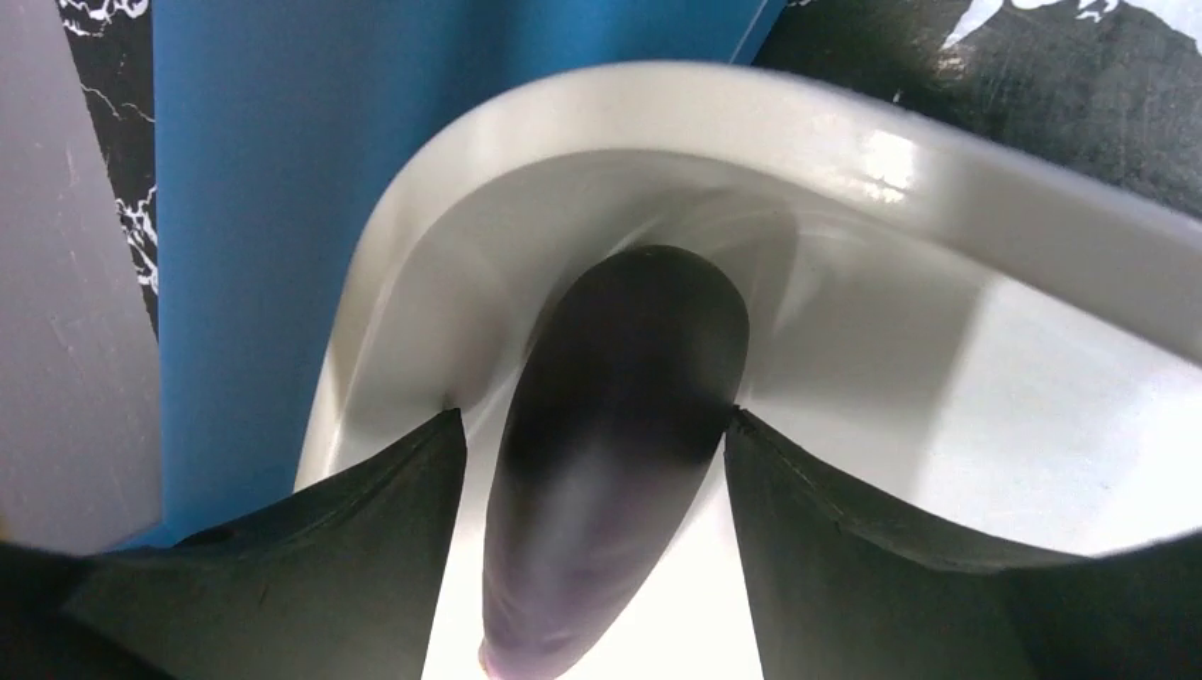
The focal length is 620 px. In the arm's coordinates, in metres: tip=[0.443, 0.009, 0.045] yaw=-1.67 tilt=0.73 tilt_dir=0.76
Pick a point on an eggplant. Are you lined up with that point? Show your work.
Eggplant: pixel (632, 374)
Going straight down, the gripper lands at: (594, 424)
Error right in the image ≈ 0.017 m
Error up in the image ≈ 0.023 m
Image right, in the arm's axes = (cos(yaw), sin(yaw)) = (cos(-1.67), sin(-1.67)) = (-0.099, -0.995)
Image up, in the arm's axes = (-sin(yaw), cos(yaw)) = (0.995, -0.099)
Move = error right · image right + error up · image up = 0.017 · (-0.099, -0.995) + 0.023 · (0.995, -0.099) = (0.021, -0.019) m
Target = tip + move = (0.443, 0.009) + (0.021, -0.019) = (0.464, -0.010) m
Distance to move = √(0.021² + (-0.019)²) = 0.028 m
Lined up (within 0.02 m)? 0.028 ≥ 0.02, so no
